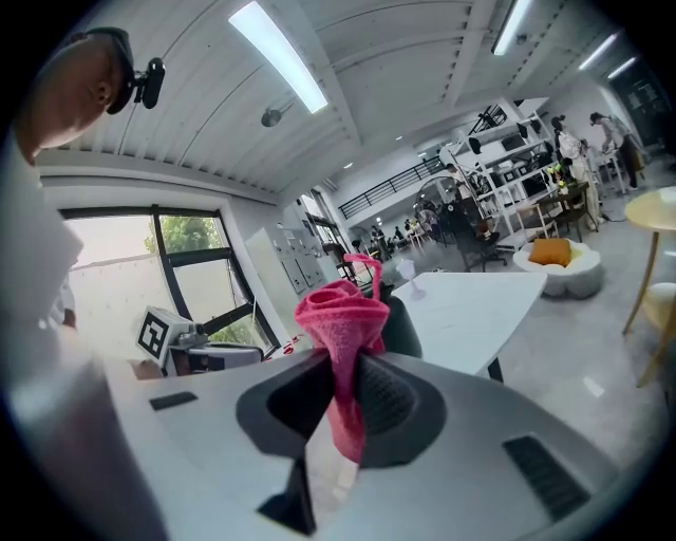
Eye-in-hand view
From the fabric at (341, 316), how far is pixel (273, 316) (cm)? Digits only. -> 219.7
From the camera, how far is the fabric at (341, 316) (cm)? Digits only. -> 9.4
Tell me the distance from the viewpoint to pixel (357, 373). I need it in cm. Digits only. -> 8.9
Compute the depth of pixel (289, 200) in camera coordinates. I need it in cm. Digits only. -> 296.2
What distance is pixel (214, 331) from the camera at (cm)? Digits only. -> 140.6
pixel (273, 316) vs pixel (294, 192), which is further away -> pixel (294, 192)
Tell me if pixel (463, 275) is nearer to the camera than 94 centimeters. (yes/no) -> yes
